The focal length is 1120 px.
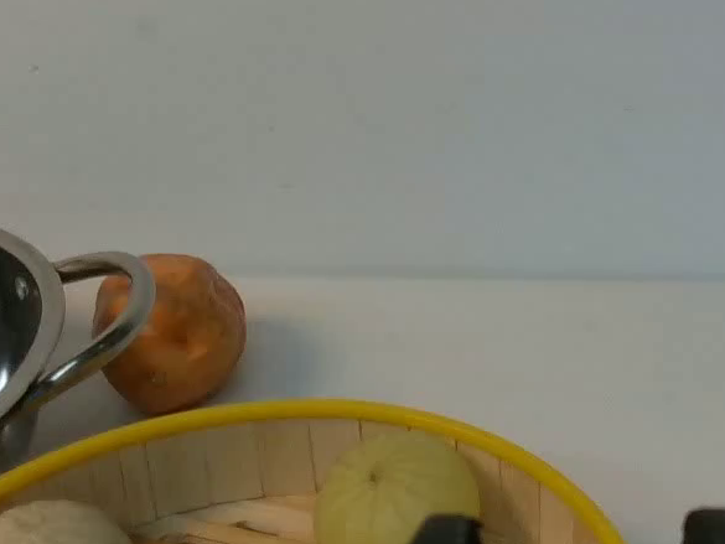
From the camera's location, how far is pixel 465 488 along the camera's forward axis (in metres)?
0.365

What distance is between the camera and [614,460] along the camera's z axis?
0.449 metres

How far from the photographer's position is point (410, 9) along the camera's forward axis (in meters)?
0.551

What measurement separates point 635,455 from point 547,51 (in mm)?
210

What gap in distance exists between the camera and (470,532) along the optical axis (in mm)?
112

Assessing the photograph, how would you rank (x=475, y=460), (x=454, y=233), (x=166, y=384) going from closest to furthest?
(x=475, y=460) < (x=166, y=384) < (x=454, y=233)

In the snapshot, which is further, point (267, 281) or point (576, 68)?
point (267, 281)

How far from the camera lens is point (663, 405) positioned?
48.1cm

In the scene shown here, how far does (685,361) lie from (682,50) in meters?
0.153

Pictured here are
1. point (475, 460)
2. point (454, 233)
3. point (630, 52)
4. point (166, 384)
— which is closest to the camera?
point (475, 460)

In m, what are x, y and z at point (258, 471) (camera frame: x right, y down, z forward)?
(-0.037, 0.071, 0.412)

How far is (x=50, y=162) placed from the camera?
2.036ft

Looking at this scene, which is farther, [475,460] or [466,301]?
[466,301]

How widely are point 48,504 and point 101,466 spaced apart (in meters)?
0.032

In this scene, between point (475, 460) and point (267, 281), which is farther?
point (267, 281)

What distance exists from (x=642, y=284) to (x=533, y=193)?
0.076m

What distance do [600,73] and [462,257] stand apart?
126mm

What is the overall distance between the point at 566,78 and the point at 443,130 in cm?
6.9

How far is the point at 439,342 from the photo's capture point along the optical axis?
21.48 inches

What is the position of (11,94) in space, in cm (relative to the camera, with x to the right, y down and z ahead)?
(-17.2, -8.8, 60.5)

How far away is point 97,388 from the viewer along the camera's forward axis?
1.710 ft

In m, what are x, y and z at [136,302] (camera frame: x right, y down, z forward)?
(-0.080, 0.011, 0.425)

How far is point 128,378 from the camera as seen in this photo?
481 mm
